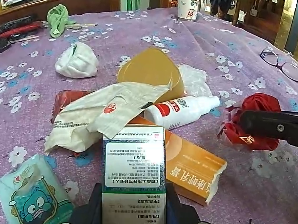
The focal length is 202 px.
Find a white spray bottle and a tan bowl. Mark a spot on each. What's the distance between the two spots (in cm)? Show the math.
White spray bottle: pixel (181, 112), depth ≈ 20.5 cm
Tan bowl: pixel (149, 73), depth ≈ 21.6 cm
Difference across the image ≈ 5.6 cm
Depth difference = 21.6 - 20.5 = 1.1 cm
Straight-line distance = √(difference across the image² + depth difference²) = √(5.6² + 1.1²) = 5.7 cm
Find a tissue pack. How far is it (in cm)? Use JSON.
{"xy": [31, 194], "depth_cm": 14.0}
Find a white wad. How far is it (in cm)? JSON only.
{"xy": [76, 63], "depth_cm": 26.8}
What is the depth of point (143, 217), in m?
0.099
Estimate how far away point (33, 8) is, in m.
0.631
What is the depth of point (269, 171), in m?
0.180
